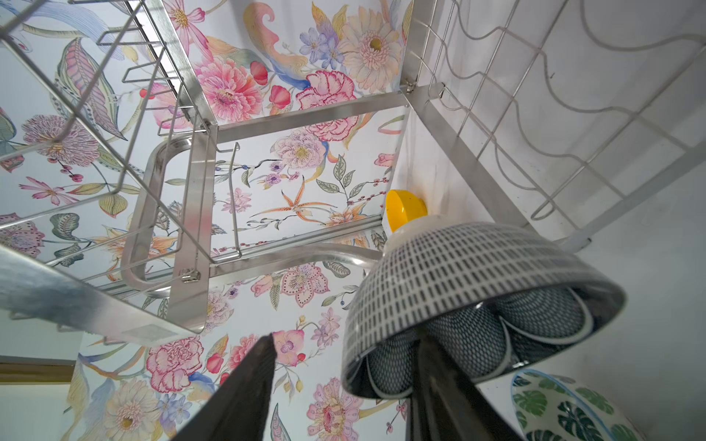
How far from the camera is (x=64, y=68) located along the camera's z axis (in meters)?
0.344

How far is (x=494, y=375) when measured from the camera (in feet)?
0.451

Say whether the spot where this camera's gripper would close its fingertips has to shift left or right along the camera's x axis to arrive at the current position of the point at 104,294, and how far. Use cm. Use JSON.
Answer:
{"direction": "left", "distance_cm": 10.1}

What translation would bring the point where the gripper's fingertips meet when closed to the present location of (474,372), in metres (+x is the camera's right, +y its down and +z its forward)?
(0.075, 0.036, 0.045)

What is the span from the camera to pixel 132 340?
0.147m

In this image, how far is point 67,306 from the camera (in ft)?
0.338

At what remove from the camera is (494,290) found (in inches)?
2.71

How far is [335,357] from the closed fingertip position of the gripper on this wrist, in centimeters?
69.0

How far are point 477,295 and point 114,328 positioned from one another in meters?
0.173

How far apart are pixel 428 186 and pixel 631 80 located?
0.338 m

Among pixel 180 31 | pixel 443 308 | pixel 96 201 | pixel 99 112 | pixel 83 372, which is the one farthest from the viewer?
pixel 83 372

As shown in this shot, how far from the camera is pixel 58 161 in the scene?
443 mm

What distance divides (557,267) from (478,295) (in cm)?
2.7

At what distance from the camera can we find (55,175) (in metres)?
0.460

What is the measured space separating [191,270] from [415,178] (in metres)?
0.441

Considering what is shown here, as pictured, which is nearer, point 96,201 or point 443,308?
point 443,308

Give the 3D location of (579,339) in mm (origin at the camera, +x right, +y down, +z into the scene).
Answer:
(108, 56, 112)

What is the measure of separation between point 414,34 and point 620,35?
0.711 feet

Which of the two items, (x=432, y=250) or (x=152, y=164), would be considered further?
(x=152, y=164)

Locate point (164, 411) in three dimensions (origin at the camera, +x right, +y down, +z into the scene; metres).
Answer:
(-0.456, 0.483, 0.628)

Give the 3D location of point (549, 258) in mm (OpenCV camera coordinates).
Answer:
(64, 14, 77)

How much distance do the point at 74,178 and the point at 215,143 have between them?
39.8 cm

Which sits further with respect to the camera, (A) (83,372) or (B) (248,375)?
(A) (83,372)

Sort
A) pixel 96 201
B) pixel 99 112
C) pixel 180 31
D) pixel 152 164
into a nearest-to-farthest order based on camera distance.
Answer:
1. pixel 152 164
2. pixel 180 31
3. pixel 99 112
4. pixel 96 201

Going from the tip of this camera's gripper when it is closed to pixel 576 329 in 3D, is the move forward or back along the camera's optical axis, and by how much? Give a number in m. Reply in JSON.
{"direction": "forward", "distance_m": 0.019}

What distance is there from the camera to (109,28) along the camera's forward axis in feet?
1.069

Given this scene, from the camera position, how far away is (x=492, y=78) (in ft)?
0.787
